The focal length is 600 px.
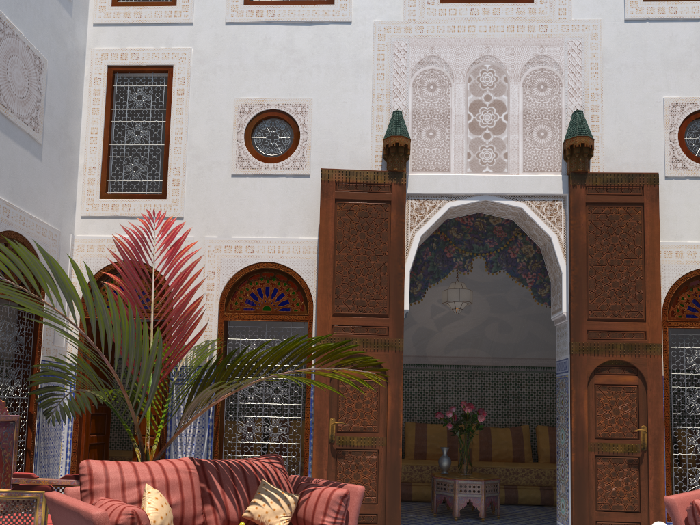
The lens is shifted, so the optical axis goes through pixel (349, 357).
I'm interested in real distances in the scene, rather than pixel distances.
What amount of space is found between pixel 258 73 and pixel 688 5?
298cm

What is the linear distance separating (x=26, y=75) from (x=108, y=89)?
2.47 ft

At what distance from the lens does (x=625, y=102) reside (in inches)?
160

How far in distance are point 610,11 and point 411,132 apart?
1.60 meters

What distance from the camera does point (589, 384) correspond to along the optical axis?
152 inches

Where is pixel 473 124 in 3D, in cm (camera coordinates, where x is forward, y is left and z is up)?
(409, -84, 159)

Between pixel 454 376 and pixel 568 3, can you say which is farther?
pixel 454 376

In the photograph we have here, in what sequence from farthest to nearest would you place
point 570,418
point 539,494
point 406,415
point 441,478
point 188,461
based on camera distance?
point 406,415
point 539,494
point 441,478
point 570,418
point 188,461

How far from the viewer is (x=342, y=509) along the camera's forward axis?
9.54 feet

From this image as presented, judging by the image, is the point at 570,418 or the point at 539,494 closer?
the point at 570,418

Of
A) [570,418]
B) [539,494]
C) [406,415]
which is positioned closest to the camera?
[570,418]

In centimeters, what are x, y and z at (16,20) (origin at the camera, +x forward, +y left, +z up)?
(347, 193, 195)

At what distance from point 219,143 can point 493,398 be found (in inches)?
145

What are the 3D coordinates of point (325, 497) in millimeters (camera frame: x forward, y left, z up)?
(2916, 118, -686)

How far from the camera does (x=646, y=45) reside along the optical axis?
13.4 feet

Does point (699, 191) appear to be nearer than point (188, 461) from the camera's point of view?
No

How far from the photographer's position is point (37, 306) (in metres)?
2.78

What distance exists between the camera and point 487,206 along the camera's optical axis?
415 centimetres

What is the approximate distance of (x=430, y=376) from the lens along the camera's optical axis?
20.5 ft

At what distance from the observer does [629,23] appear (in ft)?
13.5

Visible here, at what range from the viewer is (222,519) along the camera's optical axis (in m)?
2.90

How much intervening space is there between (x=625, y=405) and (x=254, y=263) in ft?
8.55

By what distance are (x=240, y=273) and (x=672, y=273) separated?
287 cm
